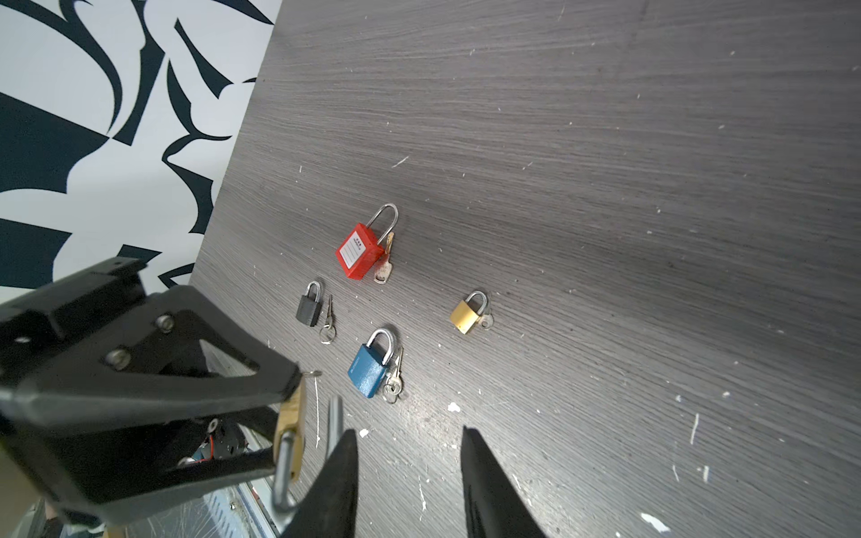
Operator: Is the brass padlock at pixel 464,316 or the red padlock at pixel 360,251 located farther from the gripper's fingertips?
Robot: the red padlock
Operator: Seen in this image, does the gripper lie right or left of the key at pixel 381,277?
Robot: right
